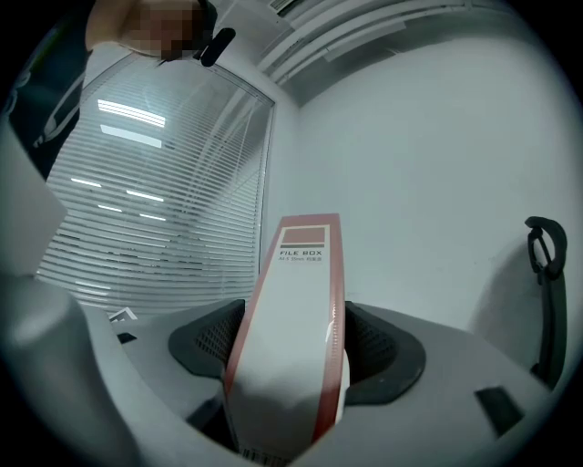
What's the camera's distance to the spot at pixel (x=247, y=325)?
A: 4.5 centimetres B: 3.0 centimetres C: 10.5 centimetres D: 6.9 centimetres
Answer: D
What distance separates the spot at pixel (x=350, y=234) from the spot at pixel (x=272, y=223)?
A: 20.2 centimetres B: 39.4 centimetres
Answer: B
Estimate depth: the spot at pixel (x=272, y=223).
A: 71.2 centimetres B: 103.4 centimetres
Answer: A
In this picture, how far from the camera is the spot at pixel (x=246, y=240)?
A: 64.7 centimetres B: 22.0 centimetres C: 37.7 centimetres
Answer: A
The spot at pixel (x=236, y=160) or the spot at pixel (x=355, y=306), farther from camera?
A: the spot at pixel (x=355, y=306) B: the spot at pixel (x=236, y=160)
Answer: B
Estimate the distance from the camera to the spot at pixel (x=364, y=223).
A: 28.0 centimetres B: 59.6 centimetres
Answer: B
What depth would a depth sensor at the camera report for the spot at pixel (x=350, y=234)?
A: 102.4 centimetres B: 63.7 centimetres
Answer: B
